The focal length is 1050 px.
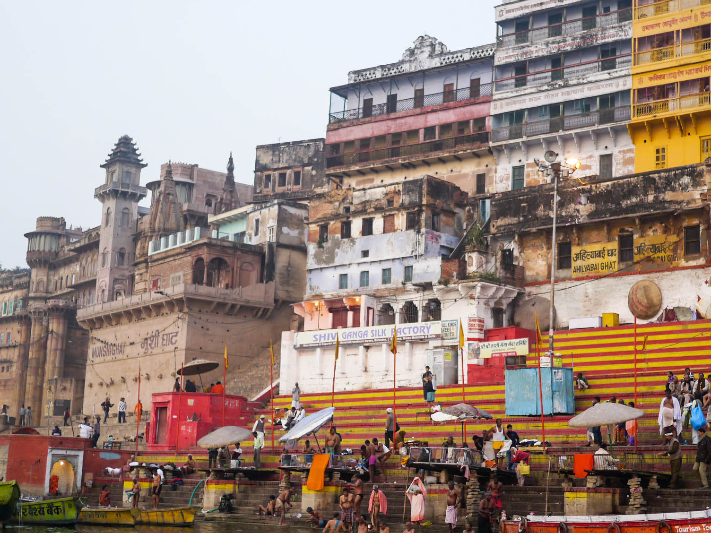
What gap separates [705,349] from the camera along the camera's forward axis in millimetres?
30393

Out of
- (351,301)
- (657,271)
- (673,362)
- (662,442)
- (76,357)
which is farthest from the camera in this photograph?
(76,357)

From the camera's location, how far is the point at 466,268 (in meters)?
41.0

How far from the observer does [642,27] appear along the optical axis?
4249 centimetres

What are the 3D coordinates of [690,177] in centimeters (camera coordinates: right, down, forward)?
(1191, -317, 3692)

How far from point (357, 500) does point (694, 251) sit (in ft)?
62.1

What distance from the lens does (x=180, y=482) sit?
98.9 feet

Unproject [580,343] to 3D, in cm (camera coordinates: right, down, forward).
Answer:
(742, 253, 3444)

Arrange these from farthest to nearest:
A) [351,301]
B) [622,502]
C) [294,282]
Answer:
[294,282] → [351,301] → [622,502]

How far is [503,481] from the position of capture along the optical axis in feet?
75.6

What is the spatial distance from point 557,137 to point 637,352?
14345 mm

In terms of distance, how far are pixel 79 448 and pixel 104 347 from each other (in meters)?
23.8

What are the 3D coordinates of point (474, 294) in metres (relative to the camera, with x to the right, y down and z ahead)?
(4.41, 1.02, 38.77)

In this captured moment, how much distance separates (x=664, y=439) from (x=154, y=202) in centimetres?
4387

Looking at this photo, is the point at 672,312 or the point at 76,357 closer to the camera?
the point at 672,312

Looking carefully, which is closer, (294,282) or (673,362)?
(673,362)

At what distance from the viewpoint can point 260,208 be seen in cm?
5562

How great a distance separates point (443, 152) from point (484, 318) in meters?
12.3

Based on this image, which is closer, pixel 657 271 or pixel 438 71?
pixel 657 271

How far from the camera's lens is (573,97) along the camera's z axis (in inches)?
1736

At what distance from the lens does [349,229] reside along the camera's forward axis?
45936 mm

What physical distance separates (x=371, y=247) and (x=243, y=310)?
10497 mm

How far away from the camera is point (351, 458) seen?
26425mm
